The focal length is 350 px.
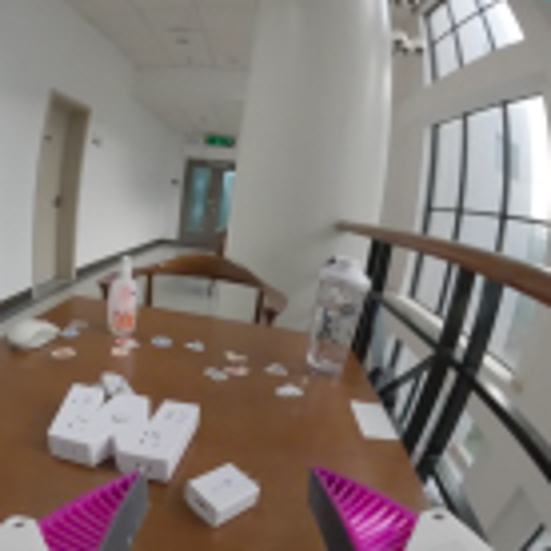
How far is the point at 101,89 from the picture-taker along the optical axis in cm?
353.1

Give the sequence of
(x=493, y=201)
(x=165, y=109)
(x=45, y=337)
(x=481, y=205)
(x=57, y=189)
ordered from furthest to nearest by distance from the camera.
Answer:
1. (x=165, y=109)
2. (x=481, y=205)
3. (x=493, y=201)
4. (x=57, y=189)
5. (x=45, y=337)

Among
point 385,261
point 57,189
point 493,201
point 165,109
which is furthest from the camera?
point 165,109

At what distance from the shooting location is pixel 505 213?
397.3 cm

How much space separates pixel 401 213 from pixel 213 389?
6.38 m

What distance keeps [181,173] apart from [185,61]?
3.24m

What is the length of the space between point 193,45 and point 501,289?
475.6 centimetres

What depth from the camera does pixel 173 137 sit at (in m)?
7.21

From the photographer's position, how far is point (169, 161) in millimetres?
7124

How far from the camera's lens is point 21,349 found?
466 mm

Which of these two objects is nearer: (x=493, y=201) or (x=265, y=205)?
(x=265, y=205)

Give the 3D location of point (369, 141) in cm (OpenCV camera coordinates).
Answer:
(50.6, -71.2, 169.5)

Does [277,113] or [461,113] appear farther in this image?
[461,113]

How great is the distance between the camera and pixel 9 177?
2203 millimetres

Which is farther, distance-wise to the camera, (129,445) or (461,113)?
(461,113)

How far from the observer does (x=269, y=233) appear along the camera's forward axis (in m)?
1.72

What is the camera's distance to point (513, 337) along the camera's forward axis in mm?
3621

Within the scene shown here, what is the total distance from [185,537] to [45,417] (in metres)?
0.23

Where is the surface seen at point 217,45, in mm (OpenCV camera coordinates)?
(-595, -3112, 3840)

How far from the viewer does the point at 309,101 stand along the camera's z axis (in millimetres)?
1612

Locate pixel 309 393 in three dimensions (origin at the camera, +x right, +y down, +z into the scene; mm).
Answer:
(57, 183, 532)

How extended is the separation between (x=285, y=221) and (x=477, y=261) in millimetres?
1216

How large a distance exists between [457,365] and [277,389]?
1.119 feet
